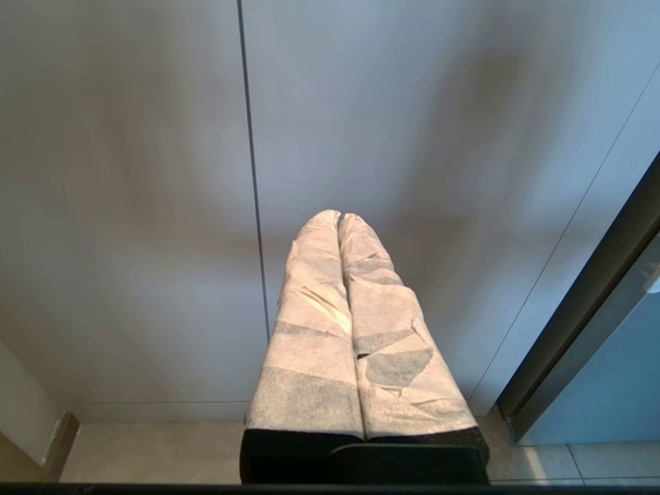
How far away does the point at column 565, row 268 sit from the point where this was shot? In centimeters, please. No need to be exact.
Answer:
Approximately 75 cm
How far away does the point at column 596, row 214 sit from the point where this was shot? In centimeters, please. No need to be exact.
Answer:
Approximately 67 cm
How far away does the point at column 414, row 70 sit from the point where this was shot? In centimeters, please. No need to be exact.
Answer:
Approximately 49 cm
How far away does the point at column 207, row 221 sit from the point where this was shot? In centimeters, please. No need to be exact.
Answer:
Approximately 61 cm
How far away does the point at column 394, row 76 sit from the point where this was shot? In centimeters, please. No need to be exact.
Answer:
Approximately 49 cm
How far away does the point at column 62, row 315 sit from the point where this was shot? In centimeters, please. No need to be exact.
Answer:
Approximately 73 cm
